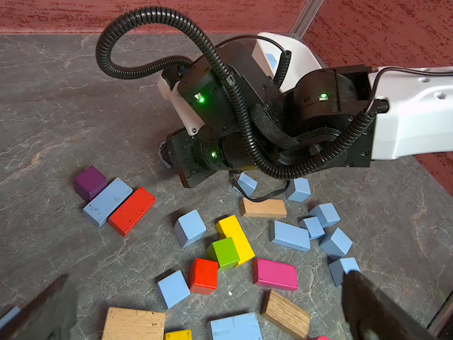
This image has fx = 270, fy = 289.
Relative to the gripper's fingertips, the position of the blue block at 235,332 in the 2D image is lower.
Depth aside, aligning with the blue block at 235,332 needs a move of 1 inch right and 10 inches down.
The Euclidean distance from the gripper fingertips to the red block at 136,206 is 11 inches.
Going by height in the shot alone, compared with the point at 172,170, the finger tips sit lower.
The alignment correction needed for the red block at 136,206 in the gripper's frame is 4 inches left and 6 inches down.
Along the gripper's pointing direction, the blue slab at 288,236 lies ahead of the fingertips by 9 inches.
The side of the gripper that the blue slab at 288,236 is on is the right.
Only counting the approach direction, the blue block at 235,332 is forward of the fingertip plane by 5 inches.
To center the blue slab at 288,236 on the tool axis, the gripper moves 5 inches right and 9 inches down.
